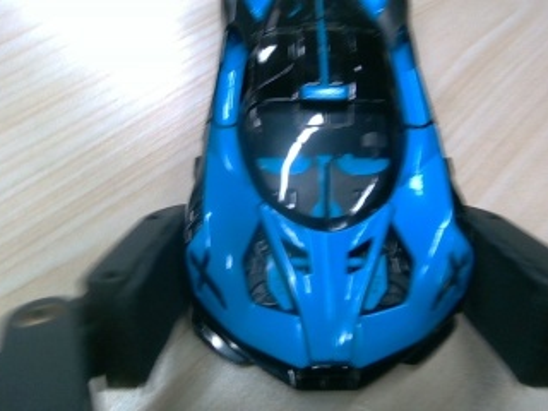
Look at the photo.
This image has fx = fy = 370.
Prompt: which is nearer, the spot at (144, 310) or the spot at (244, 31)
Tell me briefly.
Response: Looks like the spot at (144, 310).

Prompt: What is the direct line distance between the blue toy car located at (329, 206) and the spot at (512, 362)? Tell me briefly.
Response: They're about 1.8 inches apart.

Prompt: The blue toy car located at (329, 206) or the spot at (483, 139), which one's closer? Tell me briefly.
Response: The blue toy car located at (329, 206) is closest.

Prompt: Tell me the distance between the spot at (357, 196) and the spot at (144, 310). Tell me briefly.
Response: Roughly 1.9 inches.

